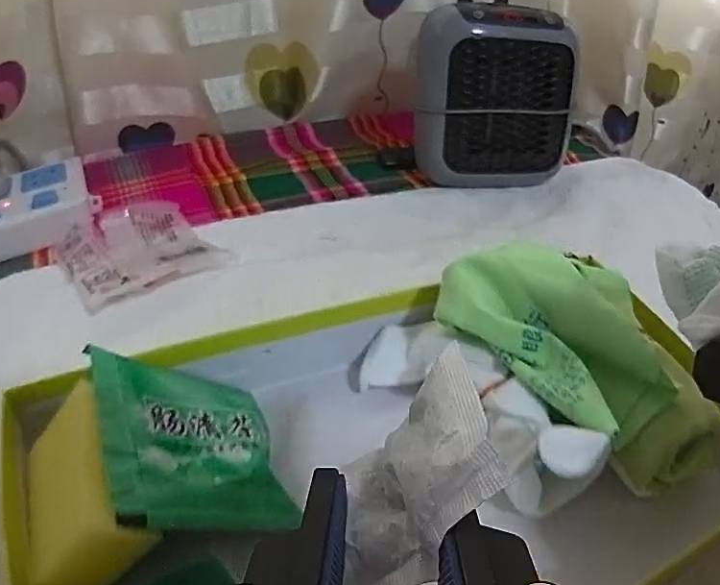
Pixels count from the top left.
Looking through the camera, the spot at (694, 184) is about 767 mm away.
The spot at (460, 7) sits 354 mm from the camera.
Of the spot at (516, 369) and the spot at (358, 276), the one farther from the camera is the spot at (358, 276).
Of the spot at (191, 130) and the spot at (300, 266), the camera is farther from the spot at (191, 130).
The spot at (387, 482) lies at roughly 111 mm from the camera.
